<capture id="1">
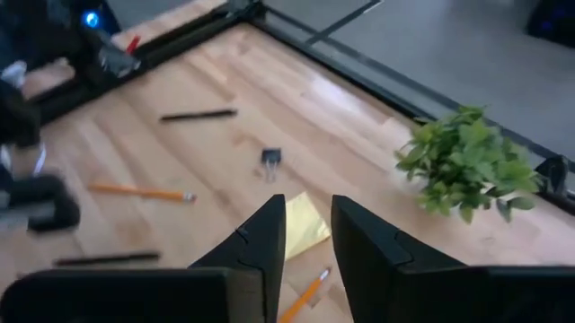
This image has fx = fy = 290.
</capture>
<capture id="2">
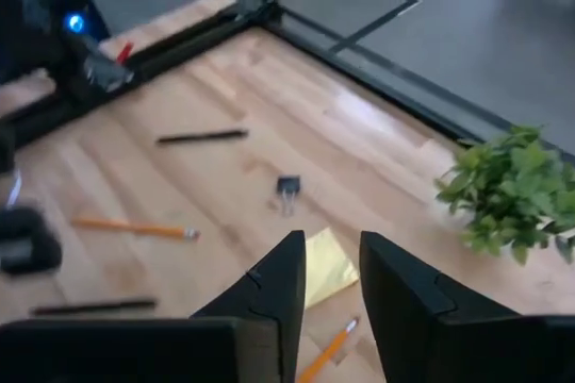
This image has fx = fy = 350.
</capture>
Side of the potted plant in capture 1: right.
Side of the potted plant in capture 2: right.
